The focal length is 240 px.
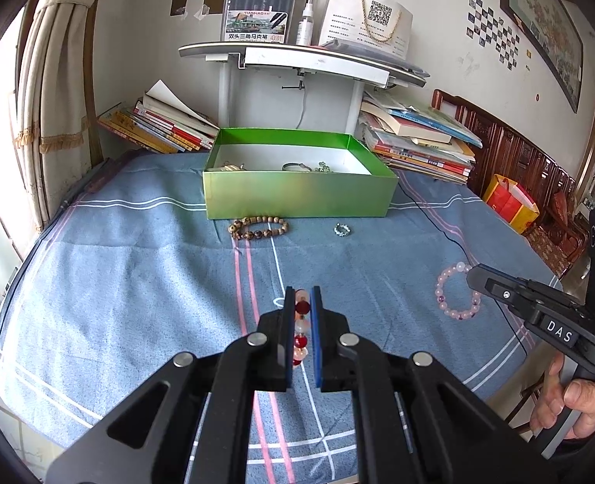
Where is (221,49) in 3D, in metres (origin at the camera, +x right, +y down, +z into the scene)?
(-0.121, -0.298, 0.267)

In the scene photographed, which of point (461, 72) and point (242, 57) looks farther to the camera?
point (461, 72)

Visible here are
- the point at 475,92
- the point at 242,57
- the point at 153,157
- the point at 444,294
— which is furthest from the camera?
the point at 475,92

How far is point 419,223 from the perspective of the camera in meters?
0.376

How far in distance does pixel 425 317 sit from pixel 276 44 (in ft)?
1.409

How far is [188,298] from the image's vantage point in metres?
0.216

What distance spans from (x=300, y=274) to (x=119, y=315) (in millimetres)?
204

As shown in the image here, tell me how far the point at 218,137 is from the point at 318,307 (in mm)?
385

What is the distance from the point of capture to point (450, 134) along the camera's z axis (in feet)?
1.483

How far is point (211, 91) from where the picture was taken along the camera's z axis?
1.690ft

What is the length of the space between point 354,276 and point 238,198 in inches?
6.86

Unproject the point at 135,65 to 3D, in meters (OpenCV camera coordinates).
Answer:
(-0.442, -0.468, 0.391)

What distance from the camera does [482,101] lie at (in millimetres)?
640

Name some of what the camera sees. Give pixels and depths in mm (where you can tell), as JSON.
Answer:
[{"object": "green box", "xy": [297, 188], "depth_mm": 307}, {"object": "white shelf stand", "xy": [293, 60], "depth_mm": 291}, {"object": "brown bead bracelet", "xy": [258, 228]}, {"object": "small silver ring", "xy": [342, 230]}]

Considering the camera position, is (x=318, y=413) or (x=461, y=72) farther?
(x=461, y=72)

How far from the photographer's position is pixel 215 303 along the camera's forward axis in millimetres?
217

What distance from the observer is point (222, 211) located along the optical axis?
307 mm

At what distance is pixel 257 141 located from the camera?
0.445 m
